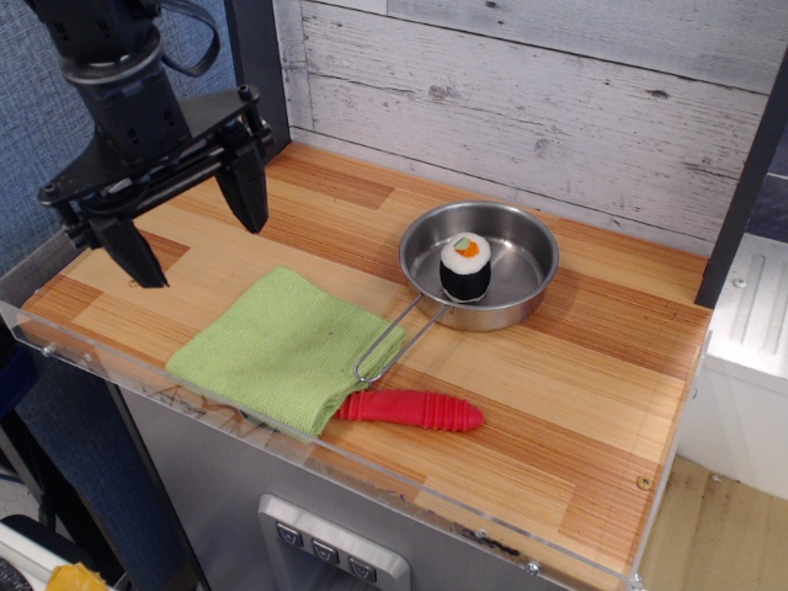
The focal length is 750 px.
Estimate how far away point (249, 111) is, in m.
0.335
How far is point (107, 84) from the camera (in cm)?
27.2
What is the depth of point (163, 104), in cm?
29.7
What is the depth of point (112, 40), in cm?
26.7
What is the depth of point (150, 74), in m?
0.287
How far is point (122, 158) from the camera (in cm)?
31.3
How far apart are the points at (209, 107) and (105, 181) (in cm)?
5.6
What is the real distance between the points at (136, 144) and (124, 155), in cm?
0.9
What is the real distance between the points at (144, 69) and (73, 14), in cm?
2.9
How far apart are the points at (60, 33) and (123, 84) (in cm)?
2.6
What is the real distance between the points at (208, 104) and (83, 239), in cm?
8.0
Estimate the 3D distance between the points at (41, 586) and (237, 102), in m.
0.205
